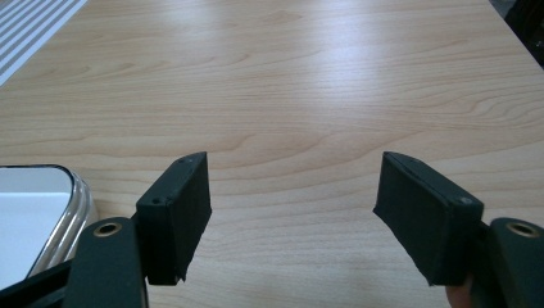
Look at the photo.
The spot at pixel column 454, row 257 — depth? About 6.9 centimetres from the camera.
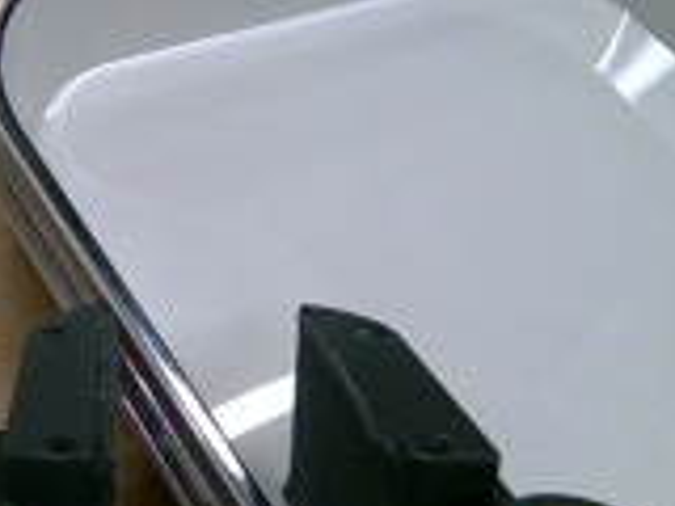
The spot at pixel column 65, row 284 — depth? About 9.9 centimetres from the camera.
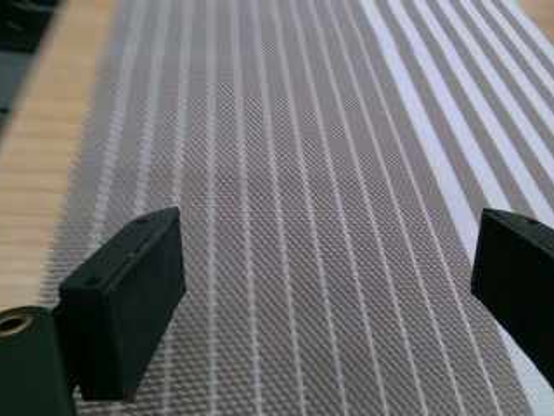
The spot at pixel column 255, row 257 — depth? About 13.5 centimetres from the camera.
